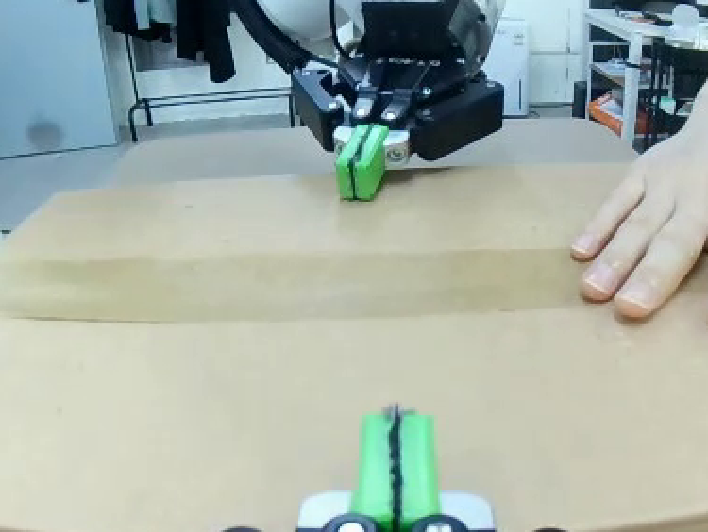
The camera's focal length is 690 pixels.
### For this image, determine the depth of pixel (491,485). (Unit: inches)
Around 6.0 inches.

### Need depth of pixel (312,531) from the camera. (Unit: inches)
Around 4.3 inches.

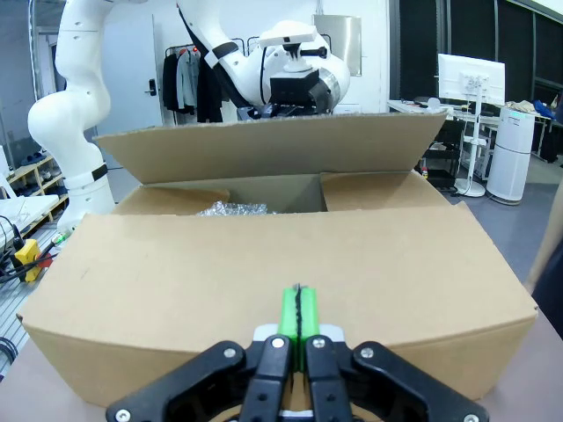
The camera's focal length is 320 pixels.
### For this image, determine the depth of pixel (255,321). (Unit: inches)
Around 6.7 inches.

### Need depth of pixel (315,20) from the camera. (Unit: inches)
Around 128.6 inches.

